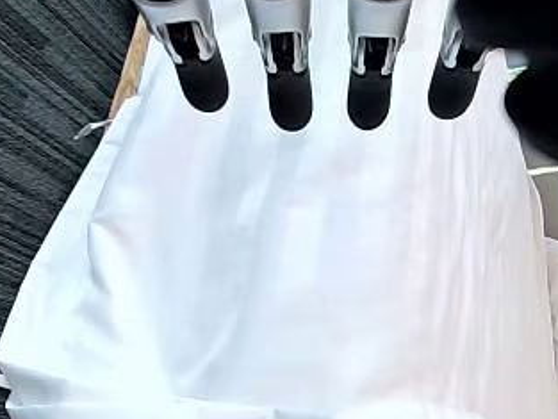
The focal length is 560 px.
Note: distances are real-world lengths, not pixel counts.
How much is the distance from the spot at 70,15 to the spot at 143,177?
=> The distance separating the spot at 70,15 and the spot at 143,177 is roughly 50.4 cm.
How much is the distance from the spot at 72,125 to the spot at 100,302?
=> The distance separating the spot at 72,125 and the spot at 100,302 is roughly 51.3 cm.
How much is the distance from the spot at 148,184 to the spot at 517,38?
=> The distance separating the spot at 148,184 and the spot at 517,38 is roughly 34.9 cm.
